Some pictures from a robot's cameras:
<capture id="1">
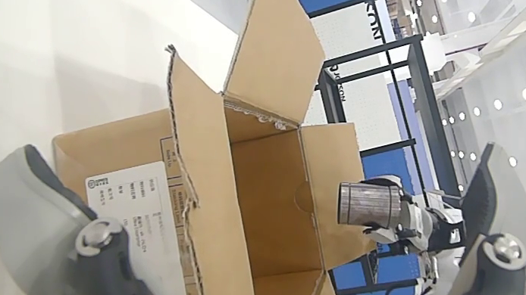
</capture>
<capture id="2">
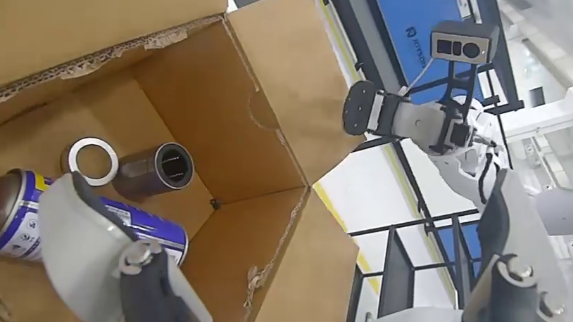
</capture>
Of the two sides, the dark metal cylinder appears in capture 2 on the left.
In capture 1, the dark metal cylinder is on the right.
